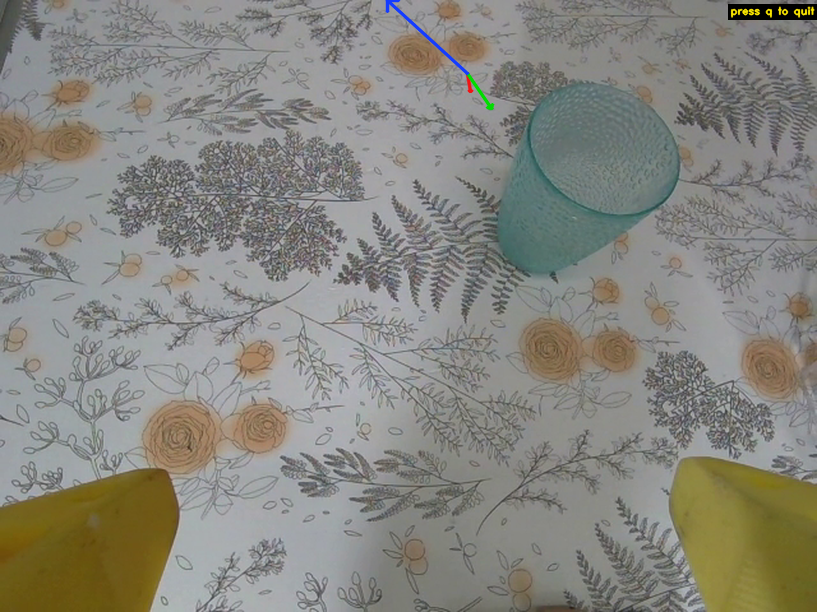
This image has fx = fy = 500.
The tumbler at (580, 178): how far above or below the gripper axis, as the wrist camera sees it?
Estimate: 0.013 m up.
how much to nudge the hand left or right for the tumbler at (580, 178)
0.094 m to the right.
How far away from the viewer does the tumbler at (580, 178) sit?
0.288 m from the camera.
